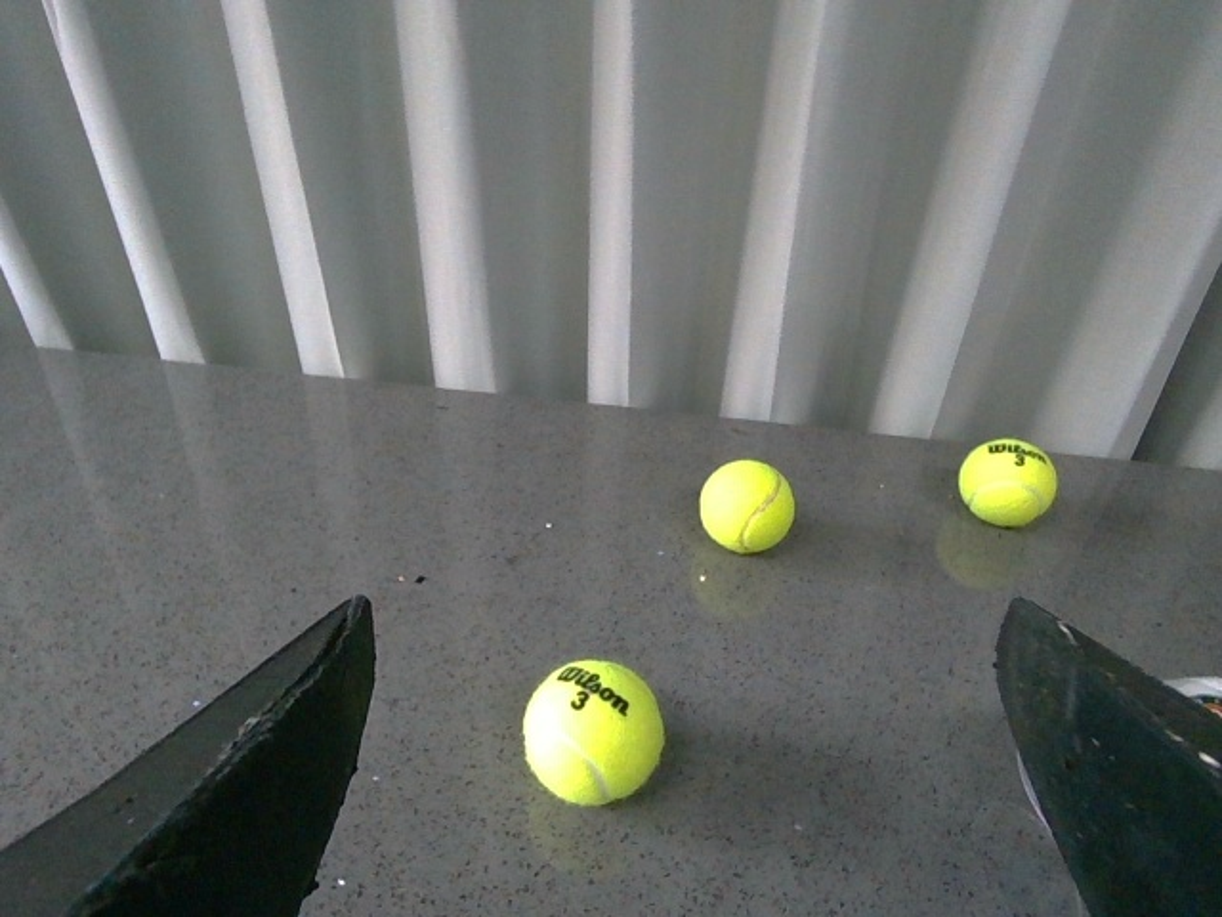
If both were identical tools, which would look smaller to this wrist camera, the tennis ball located at (592, 725) or the lettered ball located at (1007, 476)? the lettered ball
Mirror the photo across its vertical centre line. From the lettered ball located at (1007, 476), which way is the tennis ball located at (592, 725) now, right or left? right
With a horizontal ruler's zero at the left edge of the photo, which has the smaller reading, the tennis ball located at (592, 725) or the lettered ball located at (1007, 476)? the tennis ball
If the lettered ball located at (1007, 476) and the tennis ball located at (592, 725) swapped places, would the lettered ball located at (1007, 476) look bigger to the camera afterward? yes
